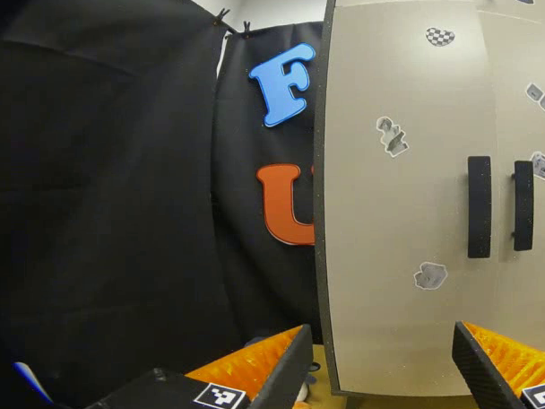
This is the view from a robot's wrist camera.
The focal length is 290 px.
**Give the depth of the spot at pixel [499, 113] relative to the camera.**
Around 28.1 centimetres

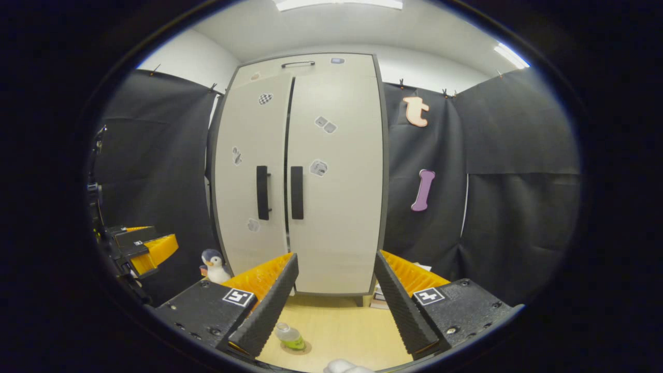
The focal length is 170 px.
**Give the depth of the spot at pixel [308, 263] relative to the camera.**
Around 43.4 centimetres

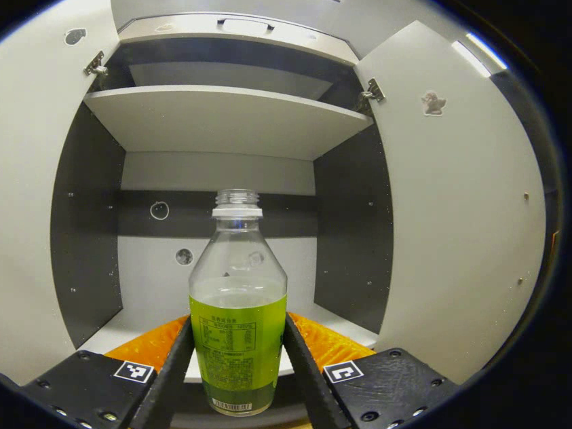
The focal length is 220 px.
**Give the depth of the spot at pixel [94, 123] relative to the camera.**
Around 21.6 centimetres

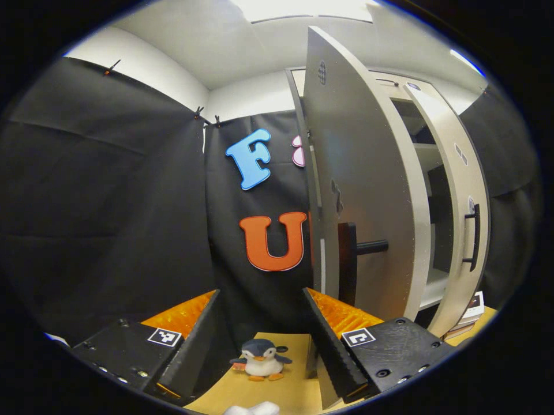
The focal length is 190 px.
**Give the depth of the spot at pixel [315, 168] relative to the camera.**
Around 33.7 centimetres

